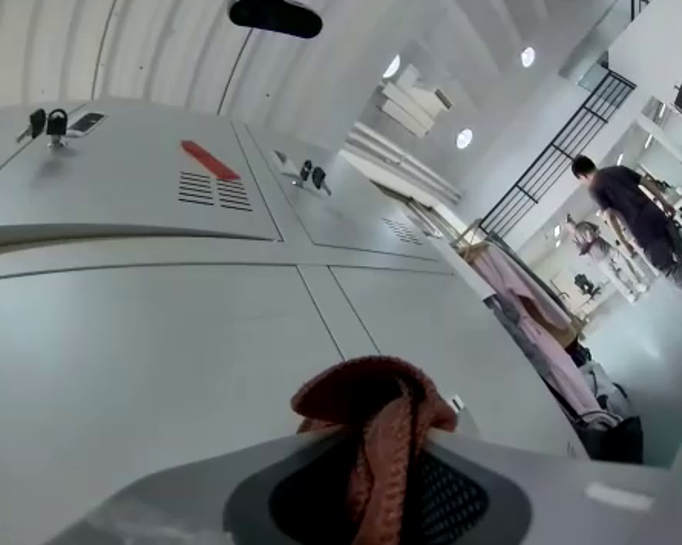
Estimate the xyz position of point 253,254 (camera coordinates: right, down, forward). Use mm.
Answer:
(-66, -14, 174)

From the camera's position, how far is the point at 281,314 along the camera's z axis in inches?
5.68

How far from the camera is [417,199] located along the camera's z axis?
518.2cm

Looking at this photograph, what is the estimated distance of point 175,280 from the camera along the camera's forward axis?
125mm

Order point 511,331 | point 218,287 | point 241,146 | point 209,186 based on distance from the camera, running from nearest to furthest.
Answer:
point 218,287 → point 209,186 → point 241,146 → point 511,331

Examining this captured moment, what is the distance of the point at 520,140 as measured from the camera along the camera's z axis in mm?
4161

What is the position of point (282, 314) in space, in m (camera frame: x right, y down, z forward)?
(-0.037, 0.026, 0.144)

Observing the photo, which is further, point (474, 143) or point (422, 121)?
point (474, 143)

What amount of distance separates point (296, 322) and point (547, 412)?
1.134 feet

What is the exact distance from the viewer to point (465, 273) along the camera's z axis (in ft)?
3.079

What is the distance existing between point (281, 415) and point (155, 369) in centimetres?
6.3

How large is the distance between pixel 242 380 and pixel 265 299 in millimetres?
57

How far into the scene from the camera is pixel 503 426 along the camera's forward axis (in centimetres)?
15.3

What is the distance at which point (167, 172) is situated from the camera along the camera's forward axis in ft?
0.629

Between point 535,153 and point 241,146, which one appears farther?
point 535,153

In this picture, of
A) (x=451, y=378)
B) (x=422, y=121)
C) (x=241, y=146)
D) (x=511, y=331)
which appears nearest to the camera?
(x=451, y=378)

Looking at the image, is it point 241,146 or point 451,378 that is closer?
point 451,378

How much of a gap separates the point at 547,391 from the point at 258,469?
0.410 metres

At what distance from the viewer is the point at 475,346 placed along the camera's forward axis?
0.230 m

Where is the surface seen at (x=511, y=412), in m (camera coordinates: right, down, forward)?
(0.173, 0.139, 0.172)

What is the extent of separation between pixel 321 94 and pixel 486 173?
5.326 meters

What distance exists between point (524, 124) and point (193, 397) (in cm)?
671.3

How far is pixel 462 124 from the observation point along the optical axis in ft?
14.740
